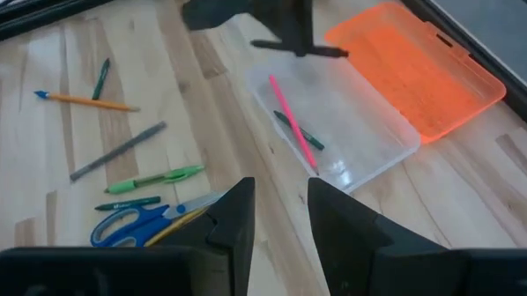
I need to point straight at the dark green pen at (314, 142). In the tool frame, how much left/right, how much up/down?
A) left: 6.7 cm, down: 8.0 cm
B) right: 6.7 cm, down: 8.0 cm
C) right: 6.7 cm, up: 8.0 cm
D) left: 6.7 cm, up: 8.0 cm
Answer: B)
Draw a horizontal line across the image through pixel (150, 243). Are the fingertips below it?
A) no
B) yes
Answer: A)
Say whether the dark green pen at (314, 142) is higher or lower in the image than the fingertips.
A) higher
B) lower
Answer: A)
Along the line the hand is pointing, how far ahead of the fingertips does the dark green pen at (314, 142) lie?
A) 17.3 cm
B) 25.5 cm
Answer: B)
